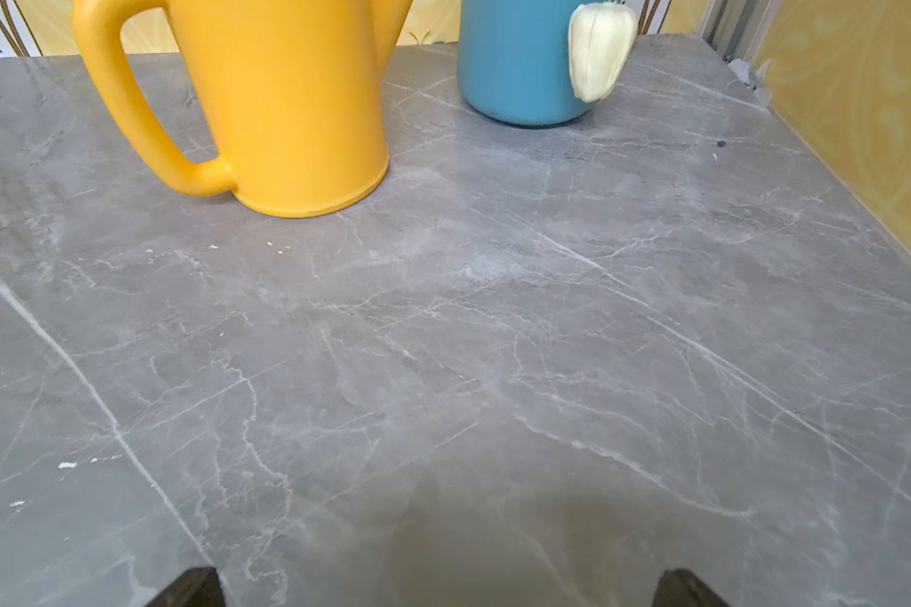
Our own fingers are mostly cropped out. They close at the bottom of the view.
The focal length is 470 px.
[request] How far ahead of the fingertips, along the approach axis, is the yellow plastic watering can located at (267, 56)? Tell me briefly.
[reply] Estimated 16.3 centimeters.
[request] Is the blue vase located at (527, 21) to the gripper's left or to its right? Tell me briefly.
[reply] That's right.
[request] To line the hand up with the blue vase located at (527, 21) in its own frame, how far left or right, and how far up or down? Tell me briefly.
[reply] Move the gripper 5.6 centimeters right and 11.4 centimeters up.
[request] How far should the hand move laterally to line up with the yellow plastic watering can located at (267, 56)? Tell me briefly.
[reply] It comes to 6.8 centimeters left.
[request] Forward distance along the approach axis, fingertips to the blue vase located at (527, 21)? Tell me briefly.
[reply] About 23.8 centimeters.
